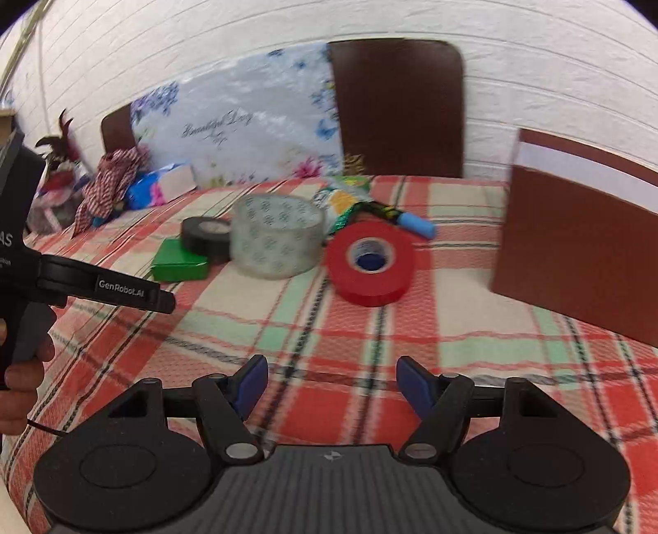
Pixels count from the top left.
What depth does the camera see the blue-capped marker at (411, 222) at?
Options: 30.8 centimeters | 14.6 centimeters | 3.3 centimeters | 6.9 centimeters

30.8 centimeters

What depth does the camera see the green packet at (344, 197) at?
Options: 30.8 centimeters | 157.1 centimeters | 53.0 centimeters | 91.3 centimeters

30.8 centimeters

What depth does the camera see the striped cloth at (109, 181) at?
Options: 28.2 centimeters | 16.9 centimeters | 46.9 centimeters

46.9 centimeters

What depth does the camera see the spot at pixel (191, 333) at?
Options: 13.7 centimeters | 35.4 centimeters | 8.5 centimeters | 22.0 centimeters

22.0 centimeters

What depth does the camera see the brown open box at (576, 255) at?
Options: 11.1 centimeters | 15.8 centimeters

15.8 centimeters

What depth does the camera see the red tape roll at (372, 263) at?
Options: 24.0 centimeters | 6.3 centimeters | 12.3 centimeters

24.0 centimeters

